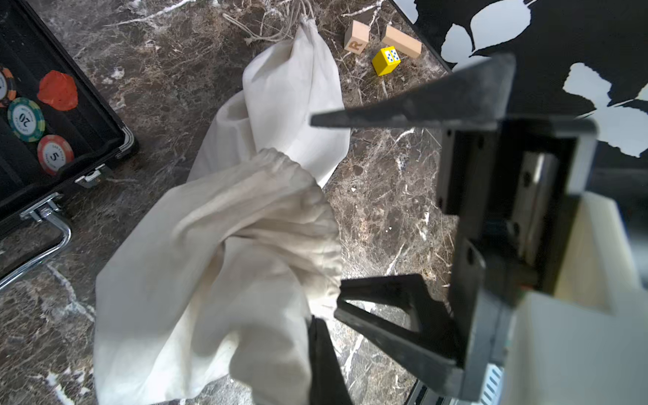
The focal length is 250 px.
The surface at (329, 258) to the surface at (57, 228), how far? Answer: 11.7 inches
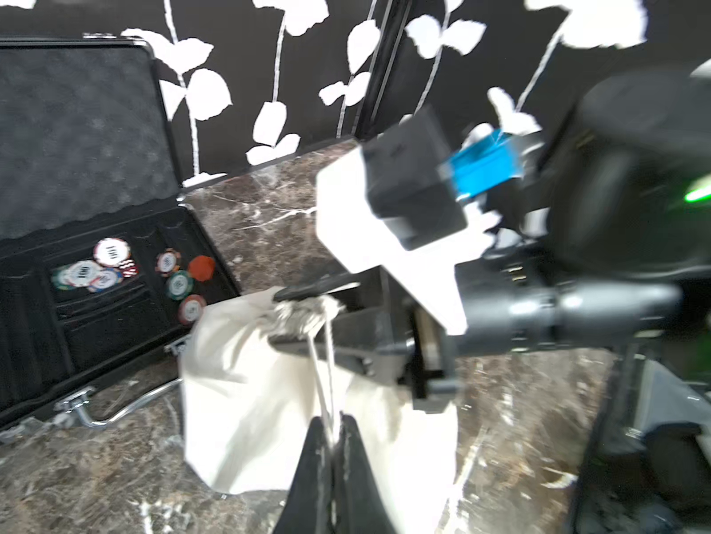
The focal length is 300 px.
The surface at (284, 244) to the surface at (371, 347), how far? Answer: 15.9 inches
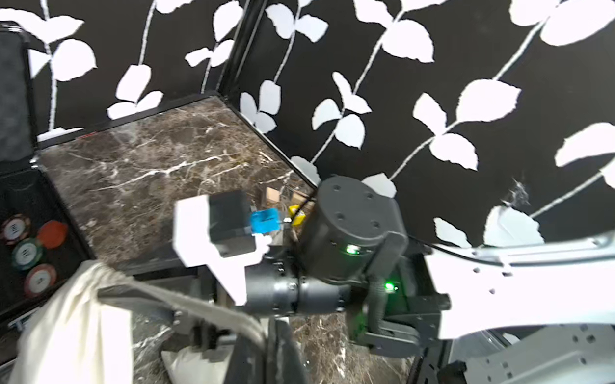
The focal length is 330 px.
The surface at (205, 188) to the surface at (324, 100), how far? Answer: 14.1 inches
